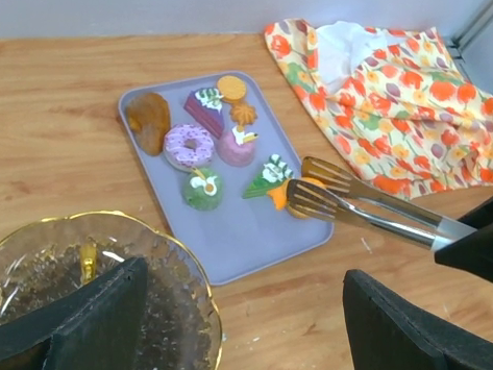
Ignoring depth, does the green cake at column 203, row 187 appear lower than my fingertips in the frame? no
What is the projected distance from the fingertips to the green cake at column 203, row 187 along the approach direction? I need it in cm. 31.7 cm
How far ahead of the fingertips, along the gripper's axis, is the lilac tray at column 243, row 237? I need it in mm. 284 mm
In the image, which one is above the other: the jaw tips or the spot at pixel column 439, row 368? the jaw tips
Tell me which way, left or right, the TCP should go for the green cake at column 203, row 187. left
